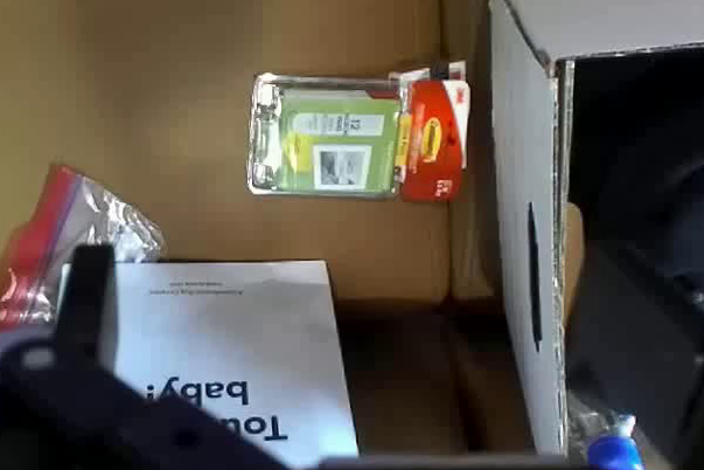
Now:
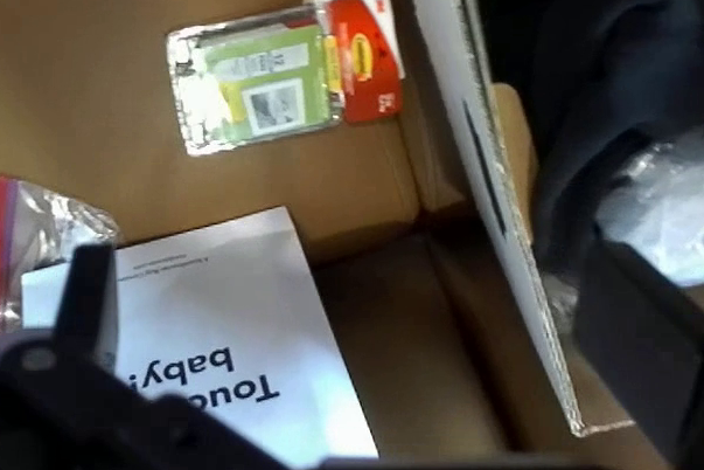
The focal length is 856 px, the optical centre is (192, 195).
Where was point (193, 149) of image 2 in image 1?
[253, 187]
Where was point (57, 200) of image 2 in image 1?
[115, 204]
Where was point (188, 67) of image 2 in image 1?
[269, 110]
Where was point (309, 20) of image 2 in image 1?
[391, 94]
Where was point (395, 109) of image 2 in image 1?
[449, 195]
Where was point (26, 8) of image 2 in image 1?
[131, 20]
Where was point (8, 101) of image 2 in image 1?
[93, 100]
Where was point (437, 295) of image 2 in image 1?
[448, 379]
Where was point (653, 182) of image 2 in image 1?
hidden
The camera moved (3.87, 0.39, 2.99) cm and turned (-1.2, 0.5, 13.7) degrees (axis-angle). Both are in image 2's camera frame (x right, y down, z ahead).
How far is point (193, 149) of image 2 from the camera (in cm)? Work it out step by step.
In image 1: (253, 187)
Lens distortion: small
With the camera's turn undone = (253, 187) rotated by (1.2, -0.5, -13.7) degrees = (240, 156)
Disparity in x = 240 − 193 = 47 px
Pixels from centre = 240 − 192 = 48 px
Depth = (focal length × move right − pixels from centre × move ahead) ÷ disparity = (856 × 3.87 − 48 × 2.99) ÷ 47 = (3312.72 − 143.52) ÷ 47 = 3169.2 ÷ 47 = 67.4 cm
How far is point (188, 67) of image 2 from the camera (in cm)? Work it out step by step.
In image 1: (269, 110)
Lens distortion: small
With the camera's turn undone = (269, 110) rotated by (1.2, -0.5, -13.7) degrees = (237, 77)
Disparity in x = 237 − 188 = 49 px
Pixels from centre = 237 − 192 = 45 px
Depth = (focal length × move right − pixels from centre × move ahead) ÷ disparity = (856 × 3.87 − 45 × 2.99) ÷ 49 = (3312.72 − 134.55) ÷ 49 = 3178.17 ÷ 49 = 64.9 cm
